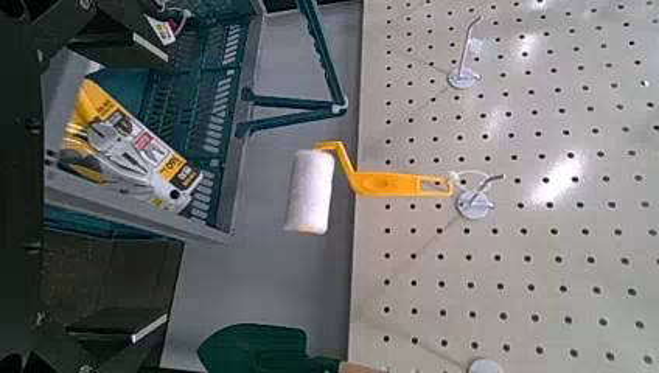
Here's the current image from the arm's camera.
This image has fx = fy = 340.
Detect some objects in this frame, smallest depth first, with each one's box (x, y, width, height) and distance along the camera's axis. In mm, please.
- pliers set package: [59, 79, 145, 134]; 291 mm
- yellow paint roller: [284, 141, 170, 94]; 326 mm
- metal pegboard hook: [452, 171, 53, 50]; 373 mm
- green plastic basket: [45, 0, 208, 238]; 397 mm
- metal pegboard hook: [448, 16, 35, 73]; 432 mm

